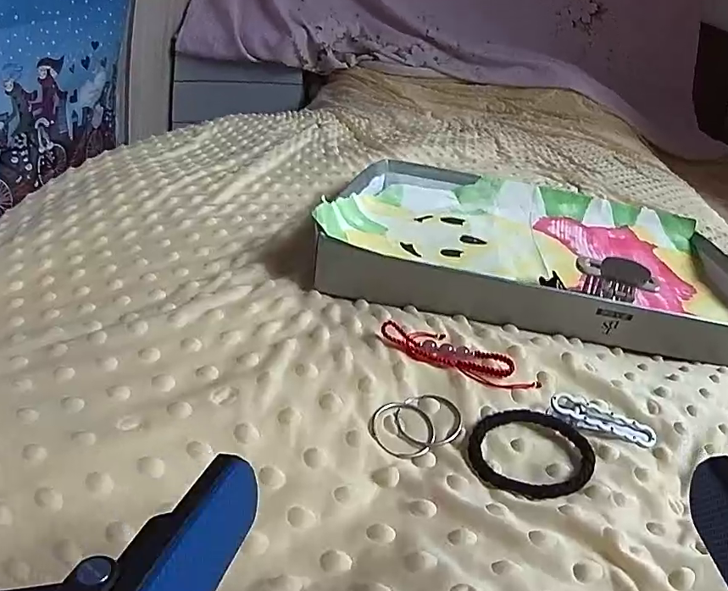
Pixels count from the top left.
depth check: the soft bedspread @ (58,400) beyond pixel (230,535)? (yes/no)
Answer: Yes.
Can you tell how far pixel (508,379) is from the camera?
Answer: 25.3 cm.
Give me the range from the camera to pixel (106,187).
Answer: 40.5 cm.
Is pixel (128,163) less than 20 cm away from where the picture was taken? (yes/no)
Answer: No.
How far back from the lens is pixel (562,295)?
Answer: 28.0 cm.
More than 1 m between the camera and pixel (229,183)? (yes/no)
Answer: No.
